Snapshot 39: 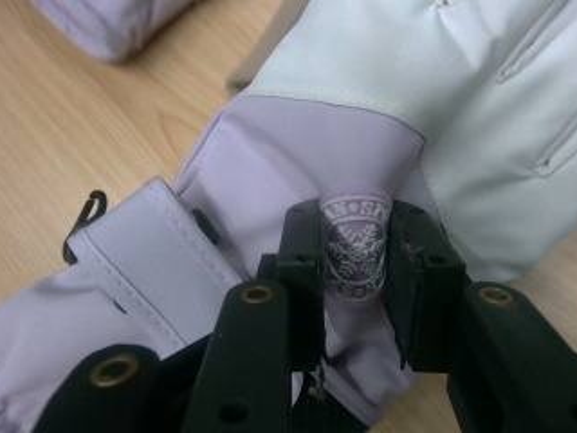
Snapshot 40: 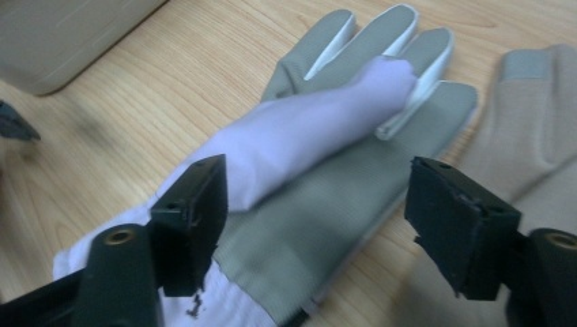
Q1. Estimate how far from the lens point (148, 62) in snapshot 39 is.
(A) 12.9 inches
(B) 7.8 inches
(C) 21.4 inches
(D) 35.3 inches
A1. (B)

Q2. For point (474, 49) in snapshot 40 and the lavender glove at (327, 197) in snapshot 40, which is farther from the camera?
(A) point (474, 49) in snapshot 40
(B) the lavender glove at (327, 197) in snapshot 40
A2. (A)

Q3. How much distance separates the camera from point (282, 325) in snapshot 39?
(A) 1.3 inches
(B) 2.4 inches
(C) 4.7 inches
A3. (B)

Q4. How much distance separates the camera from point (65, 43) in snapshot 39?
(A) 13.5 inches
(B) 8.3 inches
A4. (B)

